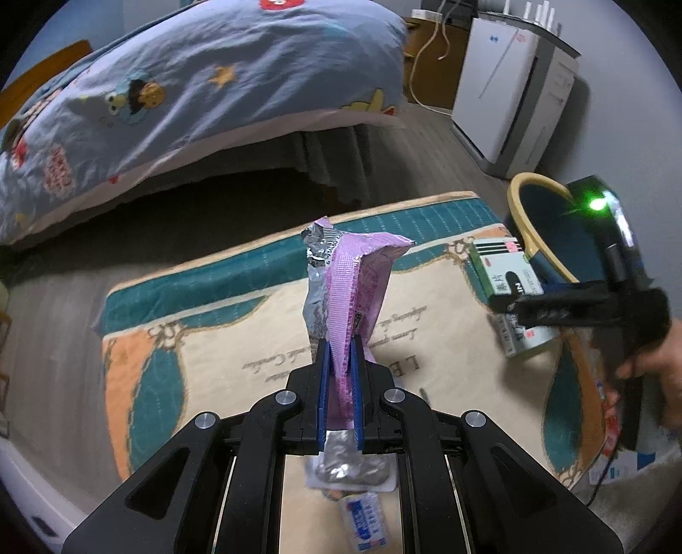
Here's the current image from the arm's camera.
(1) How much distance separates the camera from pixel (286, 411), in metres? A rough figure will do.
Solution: Approx. 0.07 metres
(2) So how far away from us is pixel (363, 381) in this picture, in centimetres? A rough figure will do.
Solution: Approx. 8 centimetres
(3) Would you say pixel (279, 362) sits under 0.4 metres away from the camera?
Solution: Yes
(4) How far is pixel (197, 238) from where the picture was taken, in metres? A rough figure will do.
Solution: Approx. 0.57 metres
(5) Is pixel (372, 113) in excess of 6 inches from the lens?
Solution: Yes
